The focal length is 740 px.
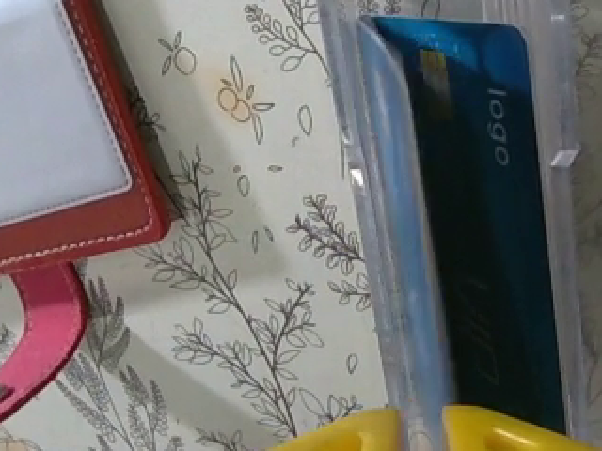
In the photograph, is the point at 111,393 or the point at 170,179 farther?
the point at 111,393

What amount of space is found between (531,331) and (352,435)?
3.8 centimetres

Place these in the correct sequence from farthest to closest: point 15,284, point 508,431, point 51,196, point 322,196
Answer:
point 15,284
point 51,196
point 322,196
point 508,431

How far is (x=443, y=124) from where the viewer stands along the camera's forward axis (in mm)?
111

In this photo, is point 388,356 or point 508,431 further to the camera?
point 388,356

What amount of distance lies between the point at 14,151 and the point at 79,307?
4.6cm

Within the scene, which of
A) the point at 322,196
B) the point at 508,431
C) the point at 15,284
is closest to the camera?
the point at 508,431

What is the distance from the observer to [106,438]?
0.229 metres

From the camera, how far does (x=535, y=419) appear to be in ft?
0.370

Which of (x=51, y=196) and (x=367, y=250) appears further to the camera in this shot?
(x=51, y=196)

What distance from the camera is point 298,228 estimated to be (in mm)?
172

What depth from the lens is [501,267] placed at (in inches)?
4.32

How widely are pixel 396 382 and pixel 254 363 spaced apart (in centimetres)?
3.8

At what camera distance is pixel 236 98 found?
0.165 metres

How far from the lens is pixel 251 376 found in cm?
19.7

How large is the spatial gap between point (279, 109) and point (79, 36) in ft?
0.155

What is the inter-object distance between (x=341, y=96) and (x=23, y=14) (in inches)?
2.93

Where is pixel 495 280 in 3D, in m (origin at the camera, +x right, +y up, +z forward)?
(0.030, -0.009, 0.111)

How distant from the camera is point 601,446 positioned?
16.2cm

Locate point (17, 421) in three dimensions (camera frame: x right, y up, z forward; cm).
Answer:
(-8.4, -5.9, 24.3)

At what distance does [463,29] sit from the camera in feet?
0.331

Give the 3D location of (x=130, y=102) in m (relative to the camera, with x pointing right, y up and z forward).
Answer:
(-0.039, 0.029, 0.177)

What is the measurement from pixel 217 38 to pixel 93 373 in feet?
0.355
